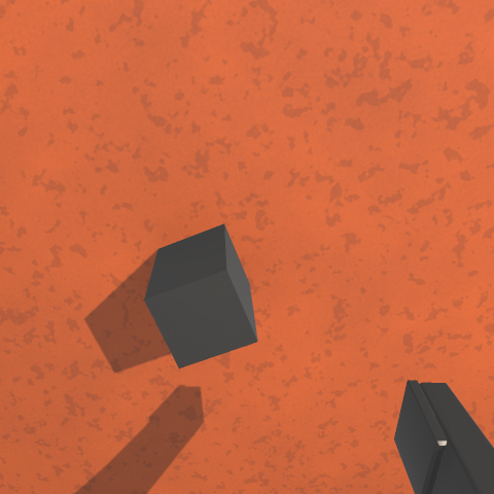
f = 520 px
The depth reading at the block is 12.6 cm.
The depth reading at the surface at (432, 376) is 17.3 cm.
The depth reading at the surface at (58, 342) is 17.0 cm.
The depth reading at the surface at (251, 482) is 19.1 cm.
